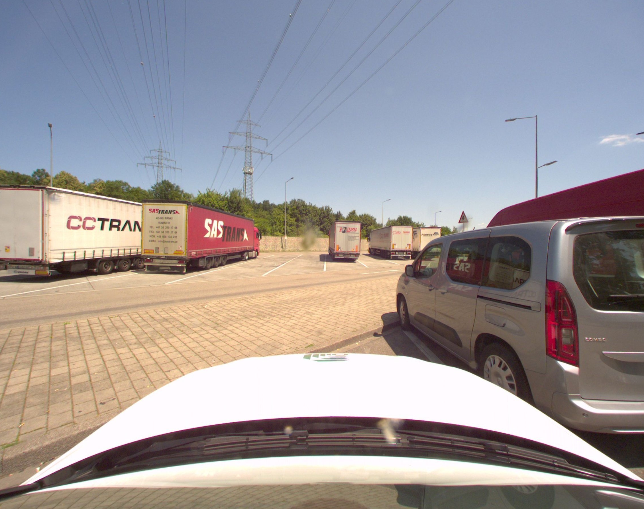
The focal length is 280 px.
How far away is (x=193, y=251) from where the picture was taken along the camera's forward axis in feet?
52.0

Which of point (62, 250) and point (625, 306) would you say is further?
point (62, 250)

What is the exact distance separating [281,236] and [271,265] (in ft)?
95.0

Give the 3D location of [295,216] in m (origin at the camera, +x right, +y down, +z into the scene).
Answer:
(-5.42, -7.79, 56.72)

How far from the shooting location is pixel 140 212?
584 inches

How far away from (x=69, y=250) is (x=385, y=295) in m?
14.2

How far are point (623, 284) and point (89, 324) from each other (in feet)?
23.6

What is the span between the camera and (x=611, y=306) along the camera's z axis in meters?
2.04

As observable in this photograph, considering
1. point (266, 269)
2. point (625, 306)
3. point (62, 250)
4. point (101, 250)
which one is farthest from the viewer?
point (266, 269)

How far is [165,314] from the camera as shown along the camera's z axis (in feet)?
19.1

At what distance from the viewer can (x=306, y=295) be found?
813 cm

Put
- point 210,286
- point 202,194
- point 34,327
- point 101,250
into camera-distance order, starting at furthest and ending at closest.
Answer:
point 202,194 > point 101,250 > point 210,286 > point 34,327

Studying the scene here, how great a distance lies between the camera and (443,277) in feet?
11.9

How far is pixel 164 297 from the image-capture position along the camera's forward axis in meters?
8.69

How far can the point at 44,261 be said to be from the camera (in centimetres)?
1153

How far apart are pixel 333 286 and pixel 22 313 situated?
8215mm

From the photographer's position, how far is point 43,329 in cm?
471

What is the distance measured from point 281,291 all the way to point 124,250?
40.6ft

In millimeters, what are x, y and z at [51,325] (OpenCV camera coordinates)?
(-4770, 1225, 4909)

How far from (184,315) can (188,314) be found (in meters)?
0.10

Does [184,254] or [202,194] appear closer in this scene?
[184,254]

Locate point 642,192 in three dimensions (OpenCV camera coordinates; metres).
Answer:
(4.05, -0.78, 3.48)

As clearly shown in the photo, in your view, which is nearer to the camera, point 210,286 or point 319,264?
point 210,286
